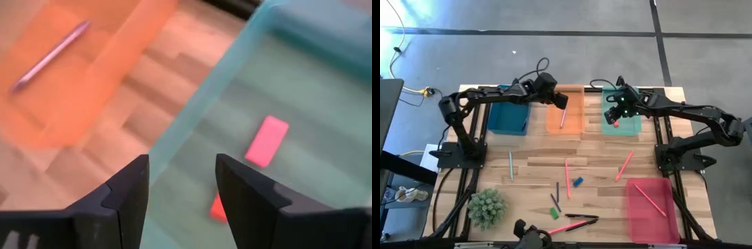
distance camera the pink-red eraser seen at [266, 140]
Answer:
222 mm
hand lined up w/ the pink-red eraser seen at [266, 140] to within 41 mm? Write 1 for yes and 0 for no.
Answer:
0
